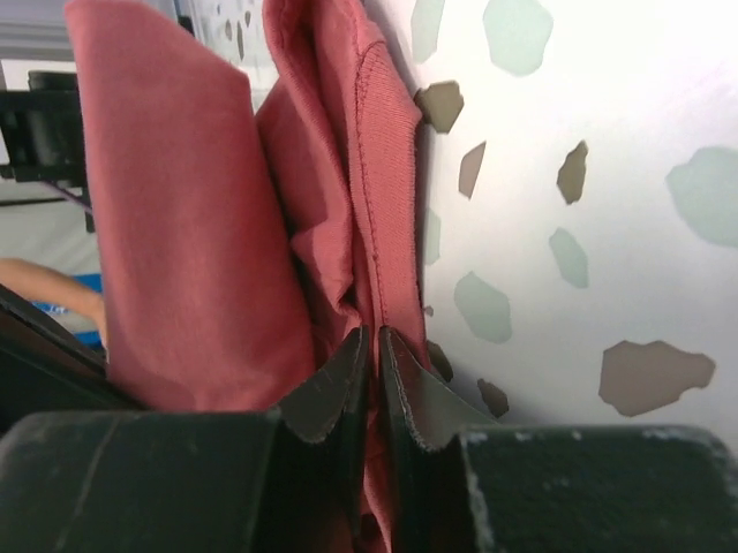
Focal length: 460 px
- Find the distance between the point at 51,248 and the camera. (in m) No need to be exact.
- Approximately 3.01 m.
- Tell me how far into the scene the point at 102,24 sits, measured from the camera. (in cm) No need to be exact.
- Approximately 15 cm.
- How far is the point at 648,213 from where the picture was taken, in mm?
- Approximately 67 mm.
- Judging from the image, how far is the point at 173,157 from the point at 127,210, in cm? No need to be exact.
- Approximately 2 cm.
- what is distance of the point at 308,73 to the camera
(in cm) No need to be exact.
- Approximately 14 cm.
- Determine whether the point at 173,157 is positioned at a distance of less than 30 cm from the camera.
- Yes.
